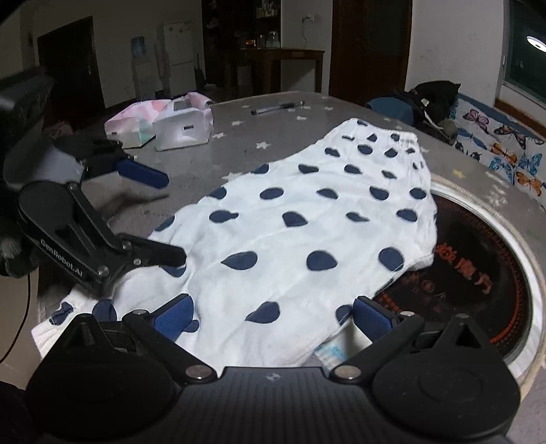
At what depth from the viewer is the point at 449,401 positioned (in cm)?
3.6

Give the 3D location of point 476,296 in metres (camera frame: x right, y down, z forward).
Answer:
(0.179, 0.052, 0.165)

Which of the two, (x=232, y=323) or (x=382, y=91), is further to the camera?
(x=382, y=91)

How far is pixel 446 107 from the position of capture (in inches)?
50.12

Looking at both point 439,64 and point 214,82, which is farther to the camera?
point 214,82

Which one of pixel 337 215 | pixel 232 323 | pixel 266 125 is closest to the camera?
pixel 232 323

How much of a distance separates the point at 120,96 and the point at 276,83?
2.876 meters

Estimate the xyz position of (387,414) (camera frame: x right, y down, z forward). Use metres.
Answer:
(0.024, 0.037, 0.040)

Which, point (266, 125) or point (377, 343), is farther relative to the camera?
point (266, 125)

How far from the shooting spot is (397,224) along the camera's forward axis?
8.02 inches

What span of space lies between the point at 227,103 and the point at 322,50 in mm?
2367

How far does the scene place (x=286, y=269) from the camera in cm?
16.6

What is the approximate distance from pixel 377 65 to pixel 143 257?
8.380 ft

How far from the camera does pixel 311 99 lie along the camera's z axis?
1.915 ft

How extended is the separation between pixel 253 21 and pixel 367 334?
411.6 centimetres

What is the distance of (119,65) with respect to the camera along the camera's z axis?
306.7 cm

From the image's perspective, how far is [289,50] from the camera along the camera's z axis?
194.3 cm

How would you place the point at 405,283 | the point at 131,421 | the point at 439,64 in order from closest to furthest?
the point at 131,421 < the point at 405,283 < the point at 439,64

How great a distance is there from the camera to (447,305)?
0.162 m

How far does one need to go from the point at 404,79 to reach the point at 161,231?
2316 mm

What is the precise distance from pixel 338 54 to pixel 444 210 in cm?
259.4

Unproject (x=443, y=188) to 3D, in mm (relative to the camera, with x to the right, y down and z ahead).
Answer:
(234, -66, 286)

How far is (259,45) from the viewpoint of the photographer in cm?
224.9
